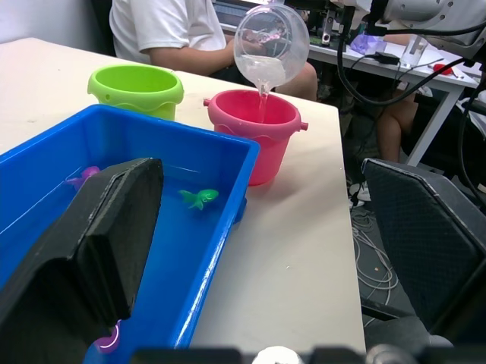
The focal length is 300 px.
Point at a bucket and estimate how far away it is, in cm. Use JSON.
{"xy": [258, 125], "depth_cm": 31.6}
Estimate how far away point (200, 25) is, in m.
0.903
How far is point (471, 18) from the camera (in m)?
0.291
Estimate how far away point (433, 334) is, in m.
0.067
